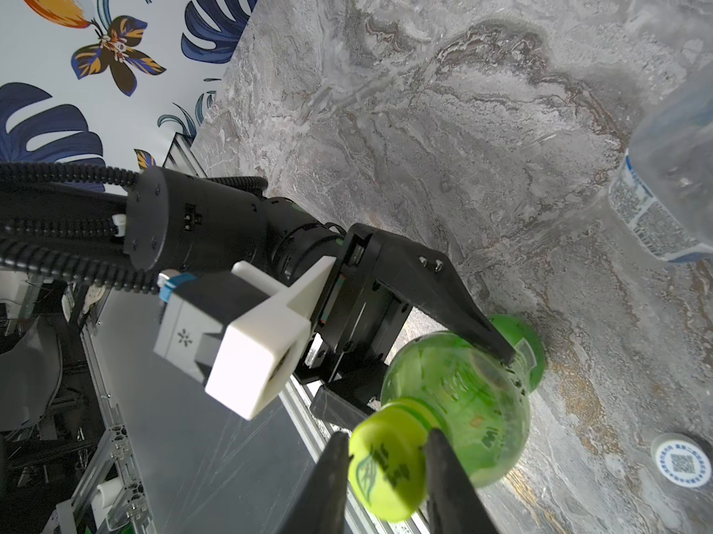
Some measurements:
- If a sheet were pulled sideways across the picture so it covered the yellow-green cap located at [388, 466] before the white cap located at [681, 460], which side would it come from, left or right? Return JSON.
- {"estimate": "left"}
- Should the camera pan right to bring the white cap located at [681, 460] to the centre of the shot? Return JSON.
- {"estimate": "yes"}
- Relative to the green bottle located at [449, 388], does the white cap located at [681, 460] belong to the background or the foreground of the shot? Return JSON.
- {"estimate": "the background"}
